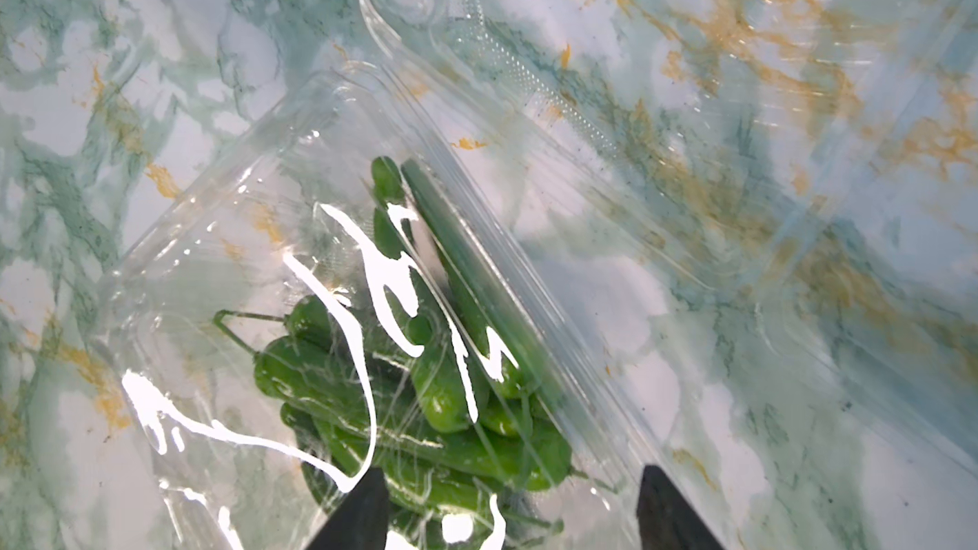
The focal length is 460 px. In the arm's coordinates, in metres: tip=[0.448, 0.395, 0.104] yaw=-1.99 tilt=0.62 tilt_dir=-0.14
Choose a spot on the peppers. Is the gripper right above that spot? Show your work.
Peppers: at (444, 391)
Where the gripper would land: (530, 424)
Error right in the picture ~ -0.027 m
Error up in the picture ~ 0.009 m
Picture right, in the arm's axes = (cos(yaw), sin(yaw)) = (cos(-1.99), sin(-1.99)) = (-0.407, -0.913)
Picture up, in the arm's axes = (-sin(yaw), cos(yaw)) = (0.913, -0.407)
Move = error right * picture right + error up * picture up = -0.027 * (-0.407, -0.913) + 0.009 * (0.913, -0.407) = (0.019, 0.021) m
New position = tip + move = (0.448, 0.395) + (0.019, 0.021) = (0.467, 0.416) m
Length of the move = sqrt(0.019**2 + 0.021**2) = 0.028 m
Lined up (within 0.02 m)? 0.028 >= 0.02, so no
